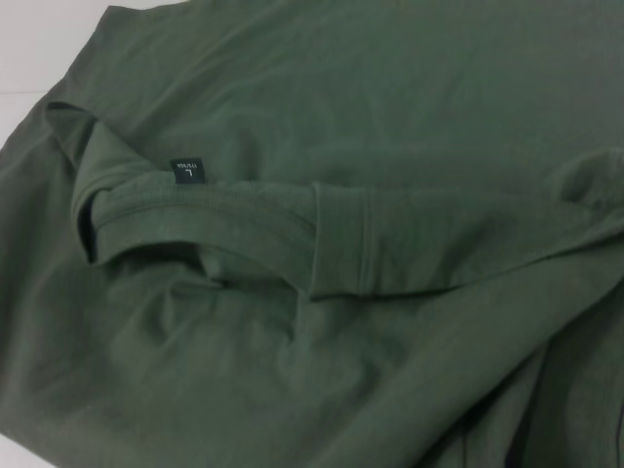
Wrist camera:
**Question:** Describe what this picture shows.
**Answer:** A dark green garment with a small black tag marked L lies rumpled and partly folded over a white surface, filling most of the view.

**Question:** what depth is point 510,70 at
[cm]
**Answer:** 35.2 centimeters

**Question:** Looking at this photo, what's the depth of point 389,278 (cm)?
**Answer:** 28.2 centimeters

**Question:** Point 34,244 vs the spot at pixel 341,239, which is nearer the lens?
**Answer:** the spot at pixel 341,239

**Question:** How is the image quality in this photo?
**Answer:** The picture is somewhat soft and grainy, with dim, muted lighting.

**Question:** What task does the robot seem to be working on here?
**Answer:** It seems to be handling a crumpled garment, perhaps to straighten or fold it.

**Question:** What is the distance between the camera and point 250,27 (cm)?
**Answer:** 50.8 centimeters

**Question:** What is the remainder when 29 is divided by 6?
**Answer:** The remainder is 5.

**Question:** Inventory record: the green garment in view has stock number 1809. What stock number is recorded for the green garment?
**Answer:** Stock number 1809.

